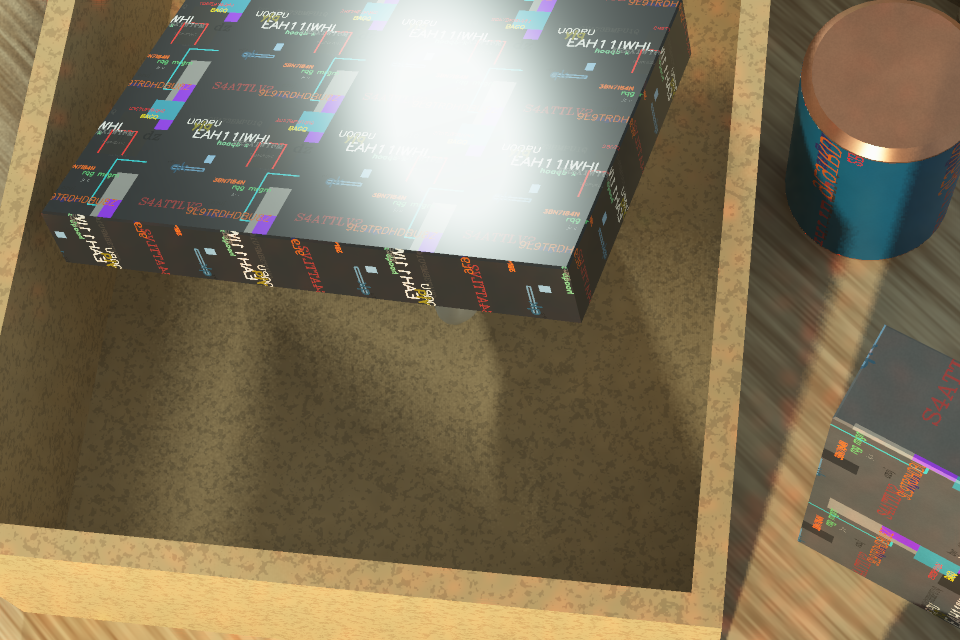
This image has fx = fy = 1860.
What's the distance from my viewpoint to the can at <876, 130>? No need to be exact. approximately 74 centimetres
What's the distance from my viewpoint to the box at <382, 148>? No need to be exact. approximately 71 centimetres
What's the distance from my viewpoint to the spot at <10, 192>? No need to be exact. approximately 75 centimetres
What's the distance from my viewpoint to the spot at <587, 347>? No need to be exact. approximately 83 centimetres
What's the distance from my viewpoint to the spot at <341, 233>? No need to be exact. approximately 68 centimetres
